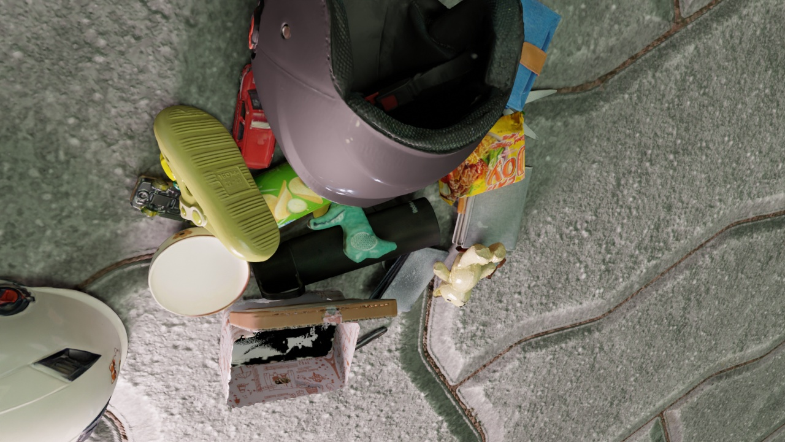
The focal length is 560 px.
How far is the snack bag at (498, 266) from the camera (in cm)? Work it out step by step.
Edge pixels: (457, 254), (505, 254)
Physical size ≈ 7.5 cm
Size in pixels = 505 − 457 = 48 px
Depth = focal length × physical size ÷ size in pixels = 560 × 7.5 ÷ 48 = 87.5 cm
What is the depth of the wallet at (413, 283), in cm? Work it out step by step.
Edge pixels: (442, 250), (398, 312)
Physical size ≈ 11.2 cm
Size in pixels = √((442 − 398)² + (312 − 250)²) = 76 px
Depth = focal length × physical size ÷ size in pixels = 560 × 11.2 ÷ 76 = 82.5 cm
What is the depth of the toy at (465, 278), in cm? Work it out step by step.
Edge pixels: (501, 242), (446, 300)
Physical size ≈ 11.8 cm
Size in pixels = √((501 − 446)² + (300 − 242)²) = 80 px
Depth = focal length × physical size ÷ size in pixels = 560 × 11.8 ÷ 80 = 82.6 cm
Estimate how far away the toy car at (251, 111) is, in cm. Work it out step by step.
Edge pixels: (240, 76), (269, 166)
Physical size ≈ 10.5 cm
Size in pixels = √((269 − 240)² + (166 − 76)²) = 95 px
Depth = focal length × physical size ÷ size in pixels = 560 × 10.5 ÷ 95 = 61.9 cm
